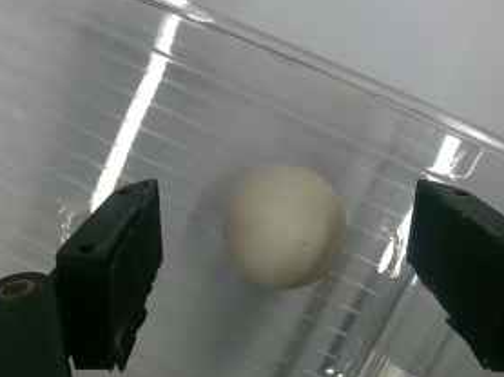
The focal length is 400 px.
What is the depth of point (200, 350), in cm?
17.2
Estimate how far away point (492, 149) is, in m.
0.15
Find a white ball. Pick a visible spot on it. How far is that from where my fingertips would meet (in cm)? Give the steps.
Where the fingertips would meet: at (285, 207), depth ≈ 11.4 cm
White ball: at (285, 214), depth ≈ 14.3 cm
Ahead = object depth − fingertip depth = 14.3 − 11.4 = 2.9 cm
Right of the fingertips ≈ 0.3 cm
Down from the fingertips ≈ 0.5 cm
Straight-line distance = √(ahead² + right² + down²) = √(2.9² + 0.3² + 0.5²) = 3.0 cm
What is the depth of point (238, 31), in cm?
15.5
